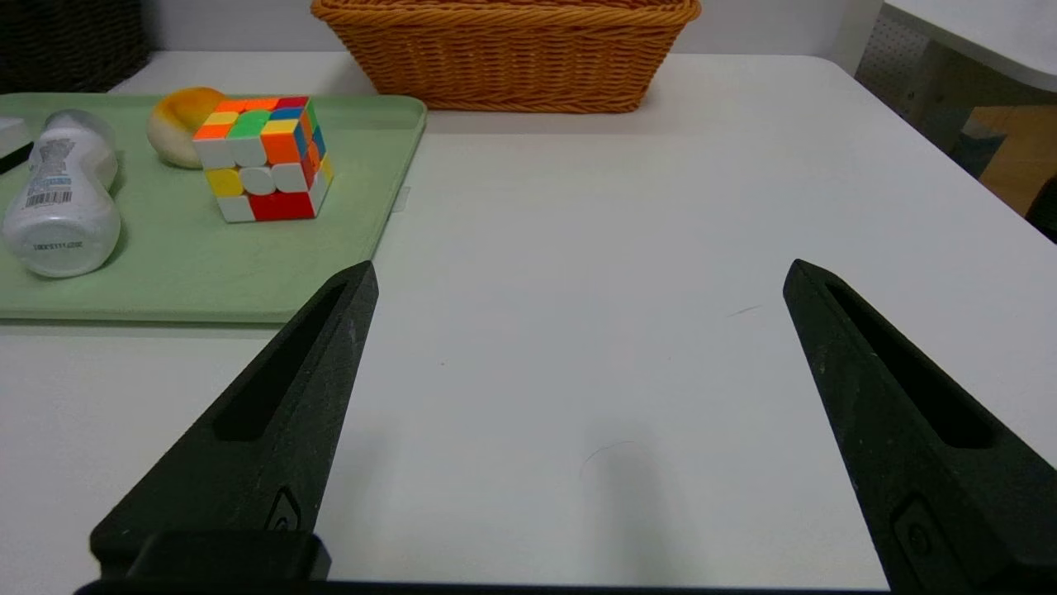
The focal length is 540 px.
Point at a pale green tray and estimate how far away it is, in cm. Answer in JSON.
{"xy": [196, 269], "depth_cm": 29.6}
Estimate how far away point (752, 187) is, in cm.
36.6
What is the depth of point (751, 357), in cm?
25.1
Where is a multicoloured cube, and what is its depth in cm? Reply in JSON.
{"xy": [258, 139], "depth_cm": 29.5}
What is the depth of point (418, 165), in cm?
38.8
